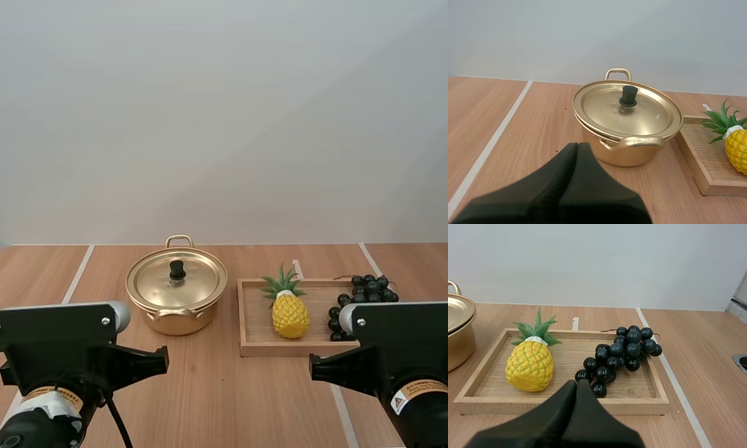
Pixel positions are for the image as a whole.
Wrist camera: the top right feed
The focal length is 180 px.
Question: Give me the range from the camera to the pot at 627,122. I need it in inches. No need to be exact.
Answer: Approximately 10 inches.

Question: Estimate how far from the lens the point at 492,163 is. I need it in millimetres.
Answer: Approximately 258 millimetres.

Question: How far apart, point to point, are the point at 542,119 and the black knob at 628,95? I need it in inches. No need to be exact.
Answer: Approximately 7 inches.

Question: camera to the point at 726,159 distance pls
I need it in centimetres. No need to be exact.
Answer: Approximately 30 centimetres.

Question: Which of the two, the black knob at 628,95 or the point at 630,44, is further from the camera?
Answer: The point at 630,44.

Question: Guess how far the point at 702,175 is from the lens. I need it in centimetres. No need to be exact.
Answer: Approximately 25 centimetres.

